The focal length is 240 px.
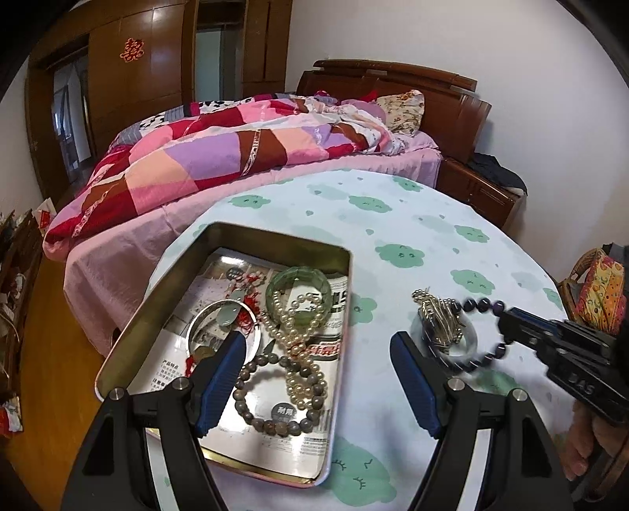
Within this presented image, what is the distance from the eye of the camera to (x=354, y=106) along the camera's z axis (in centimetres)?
119.5

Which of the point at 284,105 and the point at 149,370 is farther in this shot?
the point at 284,105

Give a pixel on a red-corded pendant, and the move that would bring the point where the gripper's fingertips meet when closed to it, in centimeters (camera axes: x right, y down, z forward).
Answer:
[231, 314], offset (-7.3, 0.3, 6.7)

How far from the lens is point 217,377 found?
8.0 cm

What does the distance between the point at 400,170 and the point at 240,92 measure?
2593mm

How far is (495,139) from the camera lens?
1132 mm

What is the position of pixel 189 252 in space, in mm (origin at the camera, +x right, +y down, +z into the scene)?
(-118, -17, 201)

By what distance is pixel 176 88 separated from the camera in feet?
6.203

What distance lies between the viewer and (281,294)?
0.765ft

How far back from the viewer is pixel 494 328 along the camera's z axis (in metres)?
0.220

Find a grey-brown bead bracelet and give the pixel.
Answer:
[275, 394]

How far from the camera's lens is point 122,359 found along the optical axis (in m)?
0.120

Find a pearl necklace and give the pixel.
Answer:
(294, 341)

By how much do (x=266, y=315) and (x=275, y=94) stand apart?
92.01 inches

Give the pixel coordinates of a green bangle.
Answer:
(299,287)

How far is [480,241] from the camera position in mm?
333

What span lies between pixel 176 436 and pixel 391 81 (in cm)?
215.0

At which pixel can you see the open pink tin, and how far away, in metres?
(275, 240), 0.238 metres

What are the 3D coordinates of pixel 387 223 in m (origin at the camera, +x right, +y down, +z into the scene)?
(0.104, -0.069, 0.342)

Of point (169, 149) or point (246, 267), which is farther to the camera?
point (169, 149)

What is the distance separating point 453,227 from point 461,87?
154.4cm

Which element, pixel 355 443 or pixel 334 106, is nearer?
pixel 355 443
